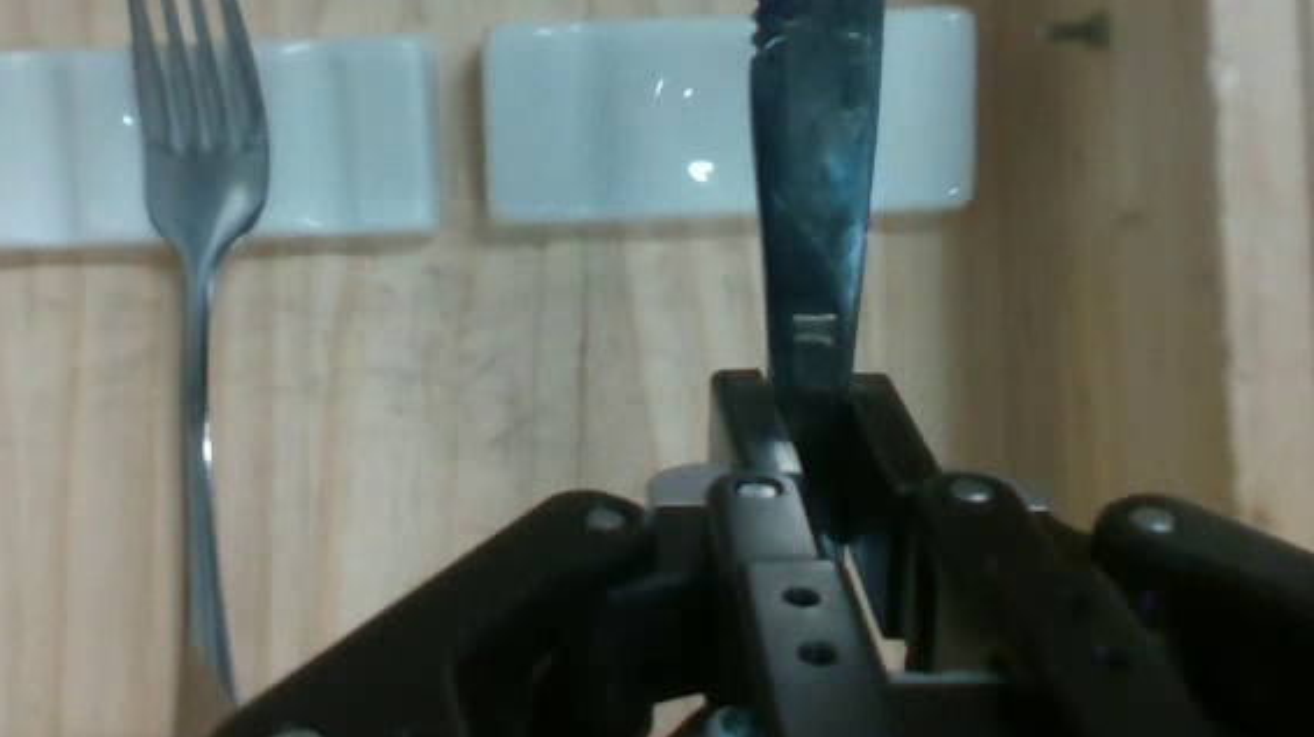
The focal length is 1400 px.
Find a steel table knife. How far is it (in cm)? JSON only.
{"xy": [824, 87], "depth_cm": 17.2}
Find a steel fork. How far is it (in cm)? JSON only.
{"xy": [201, 226], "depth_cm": 30.6}
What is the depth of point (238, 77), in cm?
30.7
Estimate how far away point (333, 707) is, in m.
0.103
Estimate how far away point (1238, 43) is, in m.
0.228
